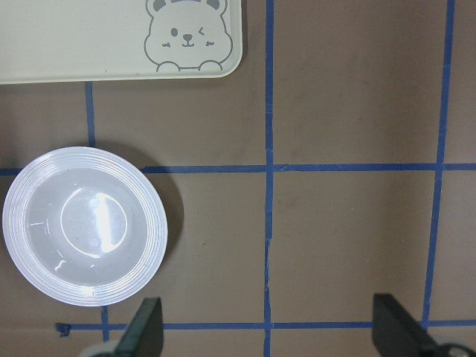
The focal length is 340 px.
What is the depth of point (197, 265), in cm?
50.3
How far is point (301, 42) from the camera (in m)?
0.45
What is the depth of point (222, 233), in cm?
49.5
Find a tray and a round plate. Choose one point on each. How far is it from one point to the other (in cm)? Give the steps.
Tray: at (53, 40), depth ~ 45.0 cm
Round plate: at (85, 221), depth ~ 48.8 cm
Offset in the image plane ~ 24.4 cm
Depth offset = 48.8 - 45.0 = 3.8 cm
Distance = sqrt(offset in the image plane**2 + depth offset**2) = sqrt(24.4**2 + 3.8**2) = 24.7 cm
